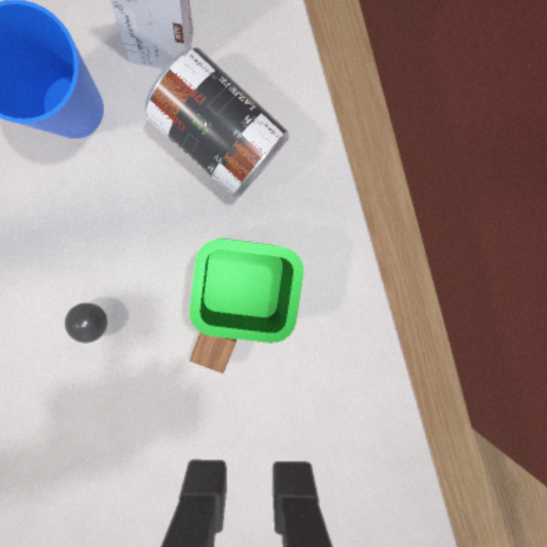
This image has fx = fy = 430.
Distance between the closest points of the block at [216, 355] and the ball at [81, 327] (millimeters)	87
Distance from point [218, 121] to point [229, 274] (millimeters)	146
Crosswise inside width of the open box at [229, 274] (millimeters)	65
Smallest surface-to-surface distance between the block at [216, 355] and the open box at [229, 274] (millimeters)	6
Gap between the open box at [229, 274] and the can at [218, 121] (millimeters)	39
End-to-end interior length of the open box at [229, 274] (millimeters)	74
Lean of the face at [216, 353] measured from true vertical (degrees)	90
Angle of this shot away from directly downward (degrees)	8
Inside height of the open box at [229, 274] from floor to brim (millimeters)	71
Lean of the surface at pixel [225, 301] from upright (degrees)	90
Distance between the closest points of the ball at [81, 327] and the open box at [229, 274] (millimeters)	87
